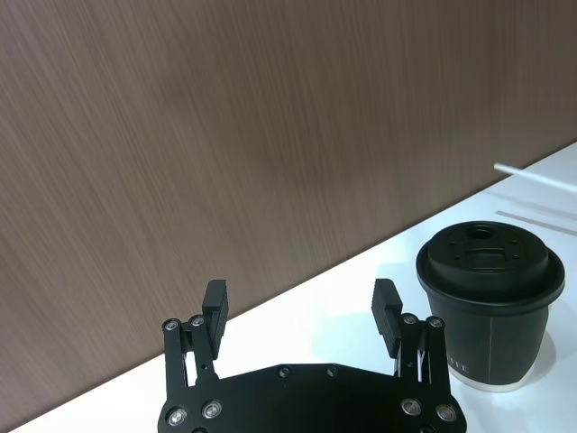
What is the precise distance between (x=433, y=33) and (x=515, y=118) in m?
0.209

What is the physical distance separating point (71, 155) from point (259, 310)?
0.829 feet

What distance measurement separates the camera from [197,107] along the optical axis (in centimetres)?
33.4

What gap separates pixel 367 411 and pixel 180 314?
31.7cm

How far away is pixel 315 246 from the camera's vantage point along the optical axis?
440 mm

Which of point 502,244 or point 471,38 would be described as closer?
point 502,244

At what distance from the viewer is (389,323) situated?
0.158m

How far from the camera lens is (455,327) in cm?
23.6

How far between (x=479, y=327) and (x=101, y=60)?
0.348m

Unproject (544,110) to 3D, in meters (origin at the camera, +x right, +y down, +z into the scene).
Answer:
(0.399, -0.168, 0.546)

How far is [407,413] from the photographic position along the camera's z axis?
113mm

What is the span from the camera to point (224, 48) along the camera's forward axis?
0.328 meters

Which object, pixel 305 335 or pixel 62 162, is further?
pixel 305 335

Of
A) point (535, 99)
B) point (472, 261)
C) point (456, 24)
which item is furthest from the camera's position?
point (535, 99)

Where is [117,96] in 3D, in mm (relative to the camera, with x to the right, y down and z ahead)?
(-147, -105, 304)

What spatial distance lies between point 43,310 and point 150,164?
0.560ft

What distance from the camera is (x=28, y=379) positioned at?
1.131ft

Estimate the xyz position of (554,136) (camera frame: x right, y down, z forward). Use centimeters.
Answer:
(43.7, -13.4, 57.6)

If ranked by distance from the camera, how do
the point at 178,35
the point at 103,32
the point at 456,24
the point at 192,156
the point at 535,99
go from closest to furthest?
1. the point at 103,32
2. the point at 178,35
3. the point at 192,156
4. the point at 456,24
5. the point at 535,99

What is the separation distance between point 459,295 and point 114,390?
1.152 feet

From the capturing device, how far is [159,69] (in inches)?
12.22

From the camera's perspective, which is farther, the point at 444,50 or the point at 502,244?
the point at 444,50

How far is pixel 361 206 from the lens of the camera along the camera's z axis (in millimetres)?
452
